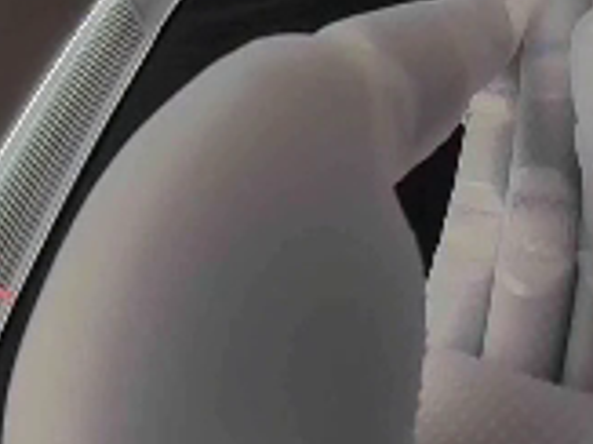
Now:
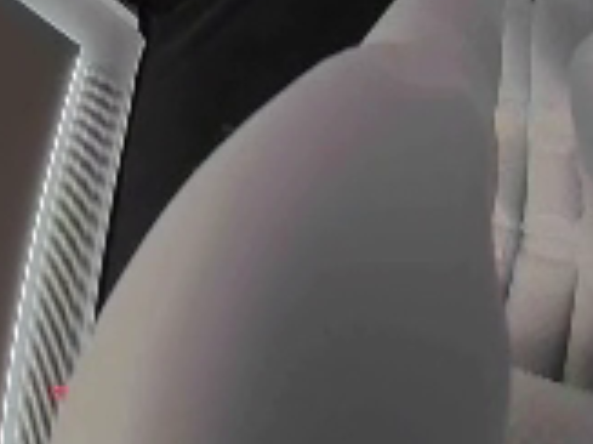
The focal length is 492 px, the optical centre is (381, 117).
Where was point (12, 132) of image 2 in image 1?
[29, 17]
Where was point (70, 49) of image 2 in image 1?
out of view
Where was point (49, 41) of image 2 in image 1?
out of view
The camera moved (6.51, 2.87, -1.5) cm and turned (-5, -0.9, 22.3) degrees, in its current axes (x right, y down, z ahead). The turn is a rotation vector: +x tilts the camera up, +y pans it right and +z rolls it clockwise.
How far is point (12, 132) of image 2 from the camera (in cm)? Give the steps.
Match in image 1: (29, 17)
Lens distortion: too large to triangulate
Depth ≈ 116.3 cm
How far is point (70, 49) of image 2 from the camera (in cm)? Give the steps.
Match in image 1: out of view, so can't triangulate
Depth ≈ 137.7 cm
